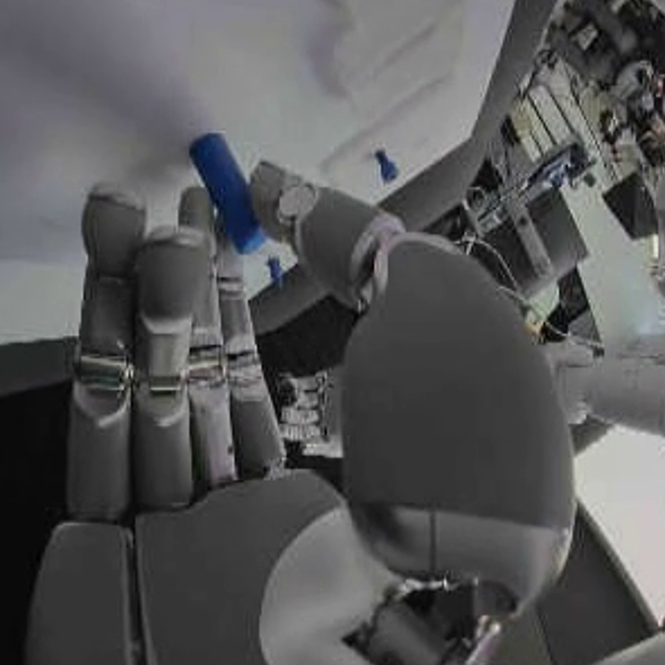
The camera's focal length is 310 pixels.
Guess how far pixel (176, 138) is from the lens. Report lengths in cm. 10.9 cm
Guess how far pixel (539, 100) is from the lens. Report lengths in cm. 218.4 cm
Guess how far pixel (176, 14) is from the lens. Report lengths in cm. 6.5 cm
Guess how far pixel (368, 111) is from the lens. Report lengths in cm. 17.3 cm
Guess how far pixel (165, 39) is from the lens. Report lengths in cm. 7.0 cm
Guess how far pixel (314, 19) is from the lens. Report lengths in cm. 9.7 cm
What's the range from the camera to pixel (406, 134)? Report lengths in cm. 21.7 cm
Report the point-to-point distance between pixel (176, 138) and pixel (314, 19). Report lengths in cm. 7.3 cm
